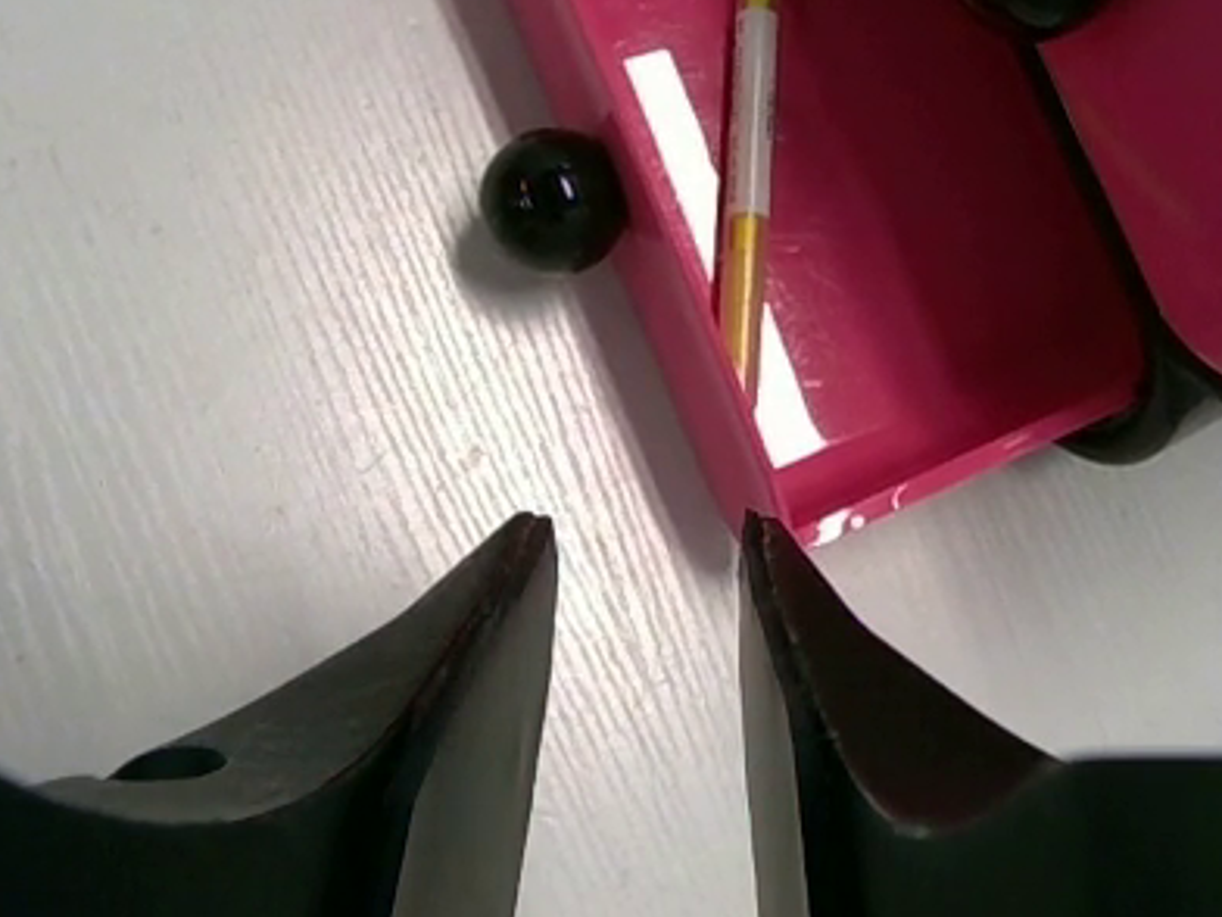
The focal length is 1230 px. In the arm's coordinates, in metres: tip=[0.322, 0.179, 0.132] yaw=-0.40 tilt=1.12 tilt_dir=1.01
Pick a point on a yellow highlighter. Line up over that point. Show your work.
Yellow highlighter: pixel (752, 73)
Going straight down, the gripper lands at: (491, 597)
Gap right in the image ≈ 0.051 m
Gap up in the image ≈ 0.118 m
Image right, in the arm's axes = (cos(yaw), sin(yaw)) = (cos(-0.40), sin(-0.40)) = (0.921, -0.389)
Image up, in the arm's axes = (-sin(yaw), cos(yaw)) = (0.389, 0.921)
Move = gap right * image right + gap up * image up = 0.051 * (0.921, -0.389) + 0.118 * (0.389, 0.921) = (0.093, 0.089) m
Target = tip + move = (0.322, 0.179) + (0.093, 0.089) = (0.415, 0.268) m
Distance to move = sqrt(0.093^2 + 0.089^2) = 0.129 m
Already lined up (within 0.02 m)? 0.129 >= 0.02, so no
